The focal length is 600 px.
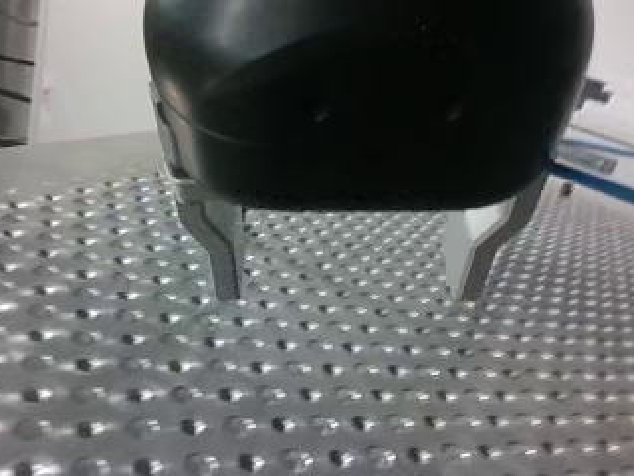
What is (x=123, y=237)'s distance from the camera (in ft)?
0.881

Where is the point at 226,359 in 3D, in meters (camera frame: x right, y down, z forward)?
(-0.031, 0.042, 0.206)

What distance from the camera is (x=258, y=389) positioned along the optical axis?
19.6cm

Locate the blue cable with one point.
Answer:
(633, 197)

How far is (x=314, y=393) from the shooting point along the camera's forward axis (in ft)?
0.669

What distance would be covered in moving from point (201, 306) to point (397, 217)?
0.207 metres

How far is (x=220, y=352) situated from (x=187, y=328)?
0.017 meters

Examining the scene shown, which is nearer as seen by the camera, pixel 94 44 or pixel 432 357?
pixel 432 357

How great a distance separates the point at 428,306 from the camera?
0.963 ft

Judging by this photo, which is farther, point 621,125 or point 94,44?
point 94,44

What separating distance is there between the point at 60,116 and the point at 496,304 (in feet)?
4.904

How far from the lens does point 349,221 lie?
0.374 metres

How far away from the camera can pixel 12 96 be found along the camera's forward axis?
74.28 inches

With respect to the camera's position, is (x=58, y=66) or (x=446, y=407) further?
(x=58, y=66)

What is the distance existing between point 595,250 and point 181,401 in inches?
15.37

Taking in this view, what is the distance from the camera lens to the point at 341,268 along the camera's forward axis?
0.306 meters

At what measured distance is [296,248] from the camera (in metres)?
0.312

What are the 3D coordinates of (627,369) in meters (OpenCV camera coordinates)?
(0.148, 0.063, 0.291)
